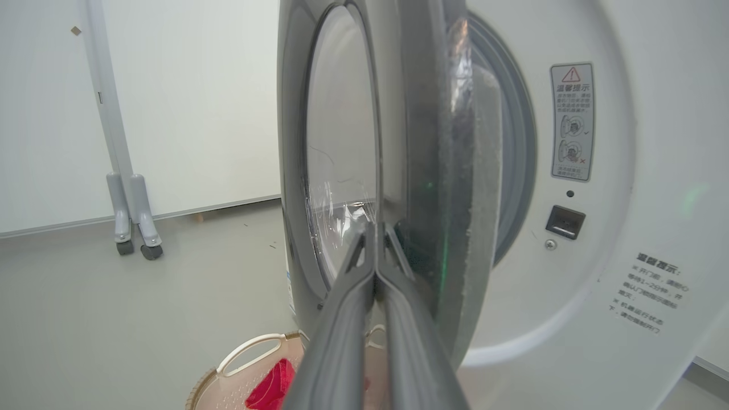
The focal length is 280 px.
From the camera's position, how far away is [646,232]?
16.3 centimetres

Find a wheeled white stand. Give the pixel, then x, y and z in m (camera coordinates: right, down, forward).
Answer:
[142, 206], at (-0.767, -0.072, 0.957)

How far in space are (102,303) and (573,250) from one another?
1.05m

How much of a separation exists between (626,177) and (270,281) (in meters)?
0.87

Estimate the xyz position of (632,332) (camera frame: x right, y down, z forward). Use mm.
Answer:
(182, 71, 180)

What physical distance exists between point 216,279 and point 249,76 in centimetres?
75.4

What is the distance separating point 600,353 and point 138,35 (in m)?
1.29

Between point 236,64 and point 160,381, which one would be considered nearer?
point 160,381

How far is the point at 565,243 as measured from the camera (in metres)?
0.21

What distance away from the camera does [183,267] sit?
36.88 inches

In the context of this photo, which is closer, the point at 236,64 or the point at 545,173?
the point at 545,173

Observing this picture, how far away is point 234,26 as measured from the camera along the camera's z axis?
973 mm

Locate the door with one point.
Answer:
[421, 143]

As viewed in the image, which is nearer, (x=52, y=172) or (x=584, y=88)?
(x=584, y=88)

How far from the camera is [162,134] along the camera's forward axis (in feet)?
3.08

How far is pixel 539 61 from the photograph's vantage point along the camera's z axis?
193mm

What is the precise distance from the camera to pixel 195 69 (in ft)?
3.12

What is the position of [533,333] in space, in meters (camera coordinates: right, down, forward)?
(0.141, 0.088, 0.227)

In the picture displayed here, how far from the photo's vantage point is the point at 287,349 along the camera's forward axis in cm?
48.3

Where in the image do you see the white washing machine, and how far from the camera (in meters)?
(626, 171), 0.171 meters
